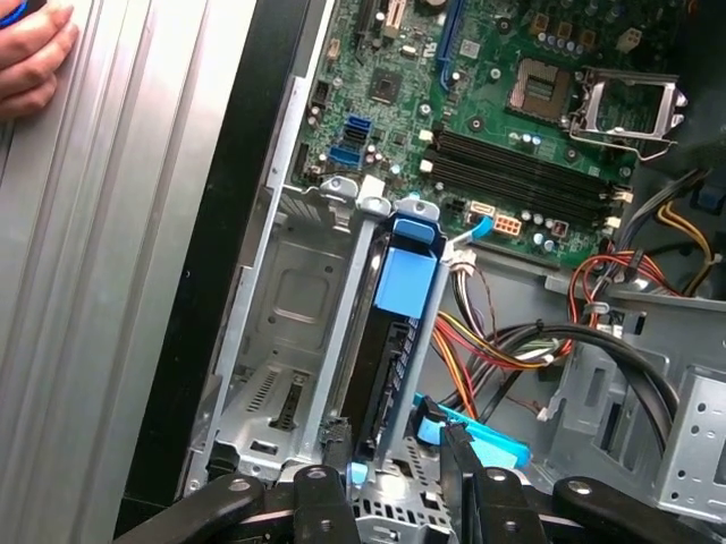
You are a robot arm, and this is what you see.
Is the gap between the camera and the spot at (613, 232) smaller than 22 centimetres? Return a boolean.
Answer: false
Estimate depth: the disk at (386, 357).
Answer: 19.5 centimetres
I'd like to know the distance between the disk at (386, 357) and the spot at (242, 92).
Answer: 12.1 centimetres
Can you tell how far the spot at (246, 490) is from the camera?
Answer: 9.9 centimetres
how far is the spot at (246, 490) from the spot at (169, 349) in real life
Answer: 8.7 centimetres
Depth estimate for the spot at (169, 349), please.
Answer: 16.9 centimetres
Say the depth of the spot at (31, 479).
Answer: 34.0 centimetres
